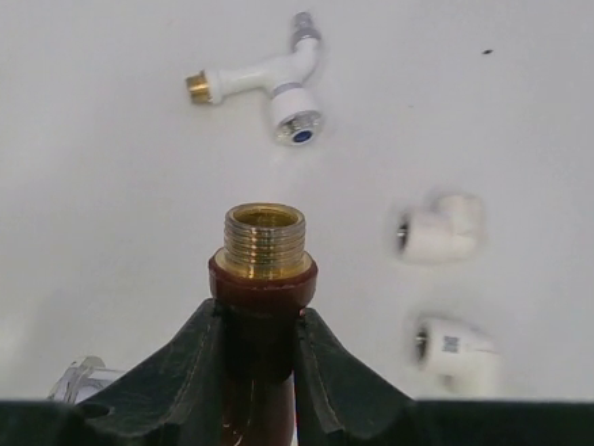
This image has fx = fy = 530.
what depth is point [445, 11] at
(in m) ~0.456 m
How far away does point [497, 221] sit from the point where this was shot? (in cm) ~40.7 cm
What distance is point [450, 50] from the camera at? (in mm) ~446 mm
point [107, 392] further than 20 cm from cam no
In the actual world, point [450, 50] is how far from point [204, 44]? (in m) ~0.200 m
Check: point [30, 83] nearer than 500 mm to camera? yes
